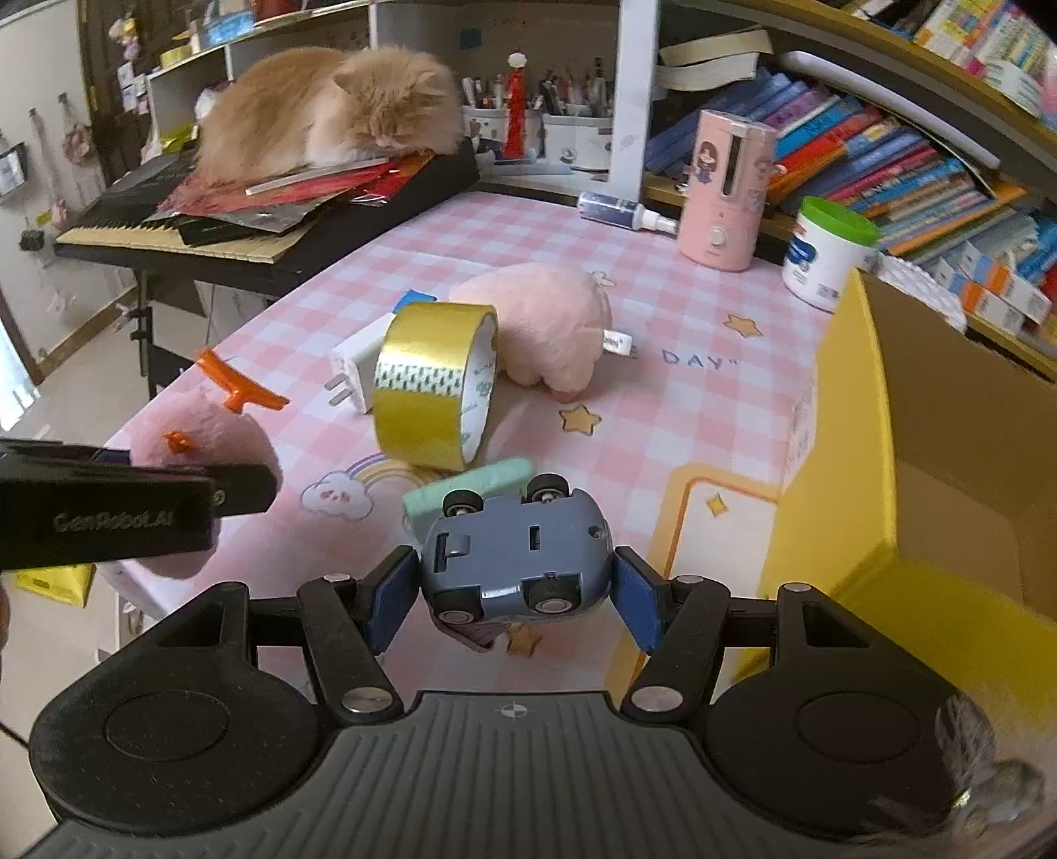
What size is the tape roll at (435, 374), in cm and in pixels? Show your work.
Physical size ≈ 8.3 cm
Edges: (420, 465), (446, 303)
Size in the image = √((446 − 420)² + (465 − 303)²) = 164 px
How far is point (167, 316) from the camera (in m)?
1.843
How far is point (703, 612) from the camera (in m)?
0.080
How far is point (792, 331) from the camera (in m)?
0.397
